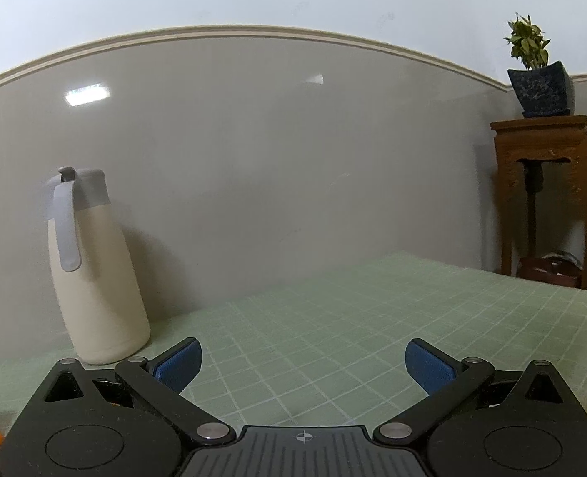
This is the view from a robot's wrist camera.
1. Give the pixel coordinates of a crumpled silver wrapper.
I can't see the crumpled silver wrapper here.
2. Find the depth of pixel (232, 311). (in meters)
Approx. 0.494 metres
3. What depth would a depth sensor at the camera report for pixel (253, 329) in meters?
Approx. 0.418 metres
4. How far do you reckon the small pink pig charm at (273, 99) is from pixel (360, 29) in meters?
This image doesn't seem to have a small pink pig charm in it.
5. Where in the image do you see a potted plant, and how far from the camera (in meters)?
(534, 70), 0.590 metres
